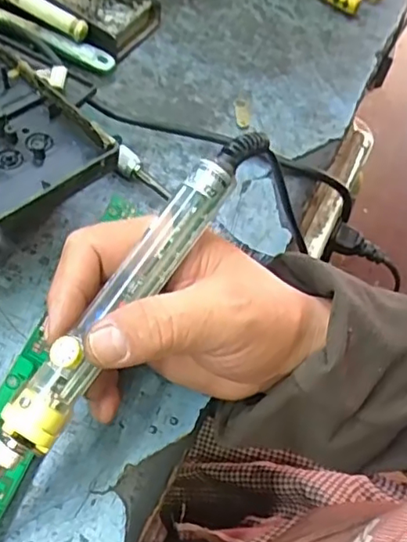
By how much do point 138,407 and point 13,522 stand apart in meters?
0.09

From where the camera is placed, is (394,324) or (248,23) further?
(248,23)

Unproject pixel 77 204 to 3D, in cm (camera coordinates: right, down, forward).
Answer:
(-8.3, -4.3, 39.5)

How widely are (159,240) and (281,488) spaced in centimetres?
33.1

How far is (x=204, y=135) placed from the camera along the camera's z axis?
438 mm

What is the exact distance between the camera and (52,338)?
24.7 cm

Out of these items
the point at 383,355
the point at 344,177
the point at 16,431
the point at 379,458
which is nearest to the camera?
the point at 16,431

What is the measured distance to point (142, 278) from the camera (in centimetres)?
26.0

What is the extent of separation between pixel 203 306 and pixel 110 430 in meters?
0.10

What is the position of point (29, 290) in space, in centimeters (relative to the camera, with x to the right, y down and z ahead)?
(-10.5, 1.2, 35.4)

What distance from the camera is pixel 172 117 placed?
44.9cm

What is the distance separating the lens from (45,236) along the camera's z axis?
37.7cm

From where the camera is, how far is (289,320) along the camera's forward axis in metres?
0.28

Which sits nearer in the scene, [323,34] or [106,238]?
[106,238]

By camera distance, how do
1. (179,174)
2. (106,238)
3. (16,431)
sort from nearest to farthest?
(16,431), (106,238), (179,174)

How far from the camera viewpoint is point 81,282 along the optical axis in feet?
0.84

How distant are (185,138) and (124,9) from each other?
16.0 cm

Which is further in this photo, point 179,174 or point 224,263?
point 179,174

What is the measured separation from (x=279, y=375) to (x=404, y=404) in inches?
3.00

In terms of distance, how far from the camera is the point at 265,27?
540 millimetres

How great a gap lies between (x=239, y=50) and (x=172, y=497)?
44.2 centimetres

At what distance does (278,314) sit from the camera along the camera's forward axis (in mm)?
272

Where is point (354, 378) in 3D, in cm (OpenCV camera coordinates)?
(7.5, 5.4, 29.8)
